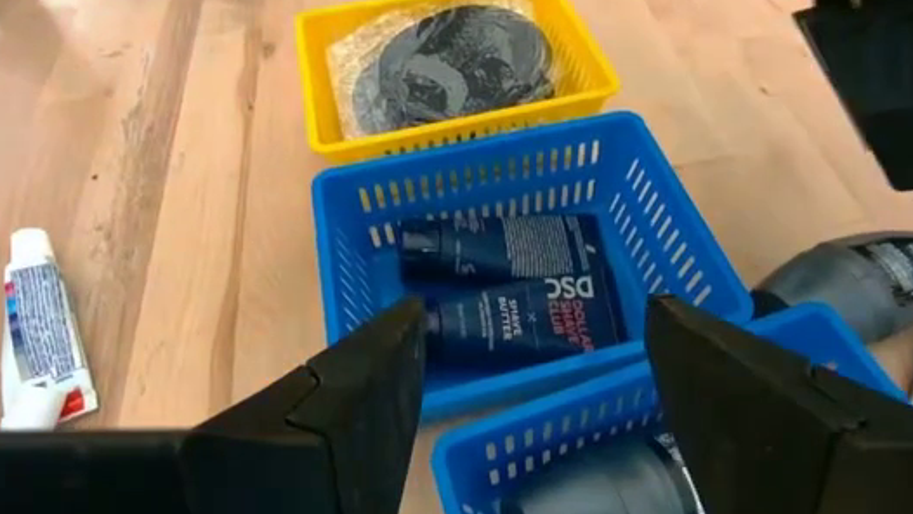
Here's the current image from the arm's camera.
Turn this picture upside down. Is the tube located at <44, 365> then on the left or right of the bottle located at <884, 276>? Right
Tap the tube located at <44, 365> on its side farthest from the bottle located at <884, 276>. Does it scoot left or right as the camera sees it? Right
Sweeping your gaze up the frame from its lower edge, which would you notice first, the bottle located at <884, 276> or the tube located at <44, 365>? The tube
